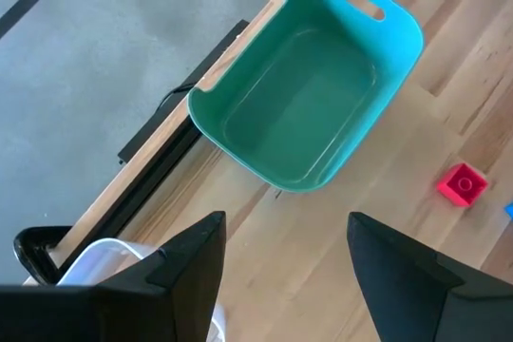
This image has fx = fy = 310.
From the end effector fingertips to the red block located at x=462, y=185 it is 28.2 centimeters.
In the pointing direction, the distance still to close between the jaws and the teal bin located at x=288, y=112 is 24.6 centimeters.
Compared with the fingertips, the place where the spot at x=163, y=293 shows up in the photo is lower.
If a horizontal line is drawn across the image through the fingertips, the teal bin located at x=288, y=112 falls above it.
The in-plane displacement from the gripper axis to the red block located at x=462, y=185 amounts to 19.3 centimeters right and 6.3 centimeters down.
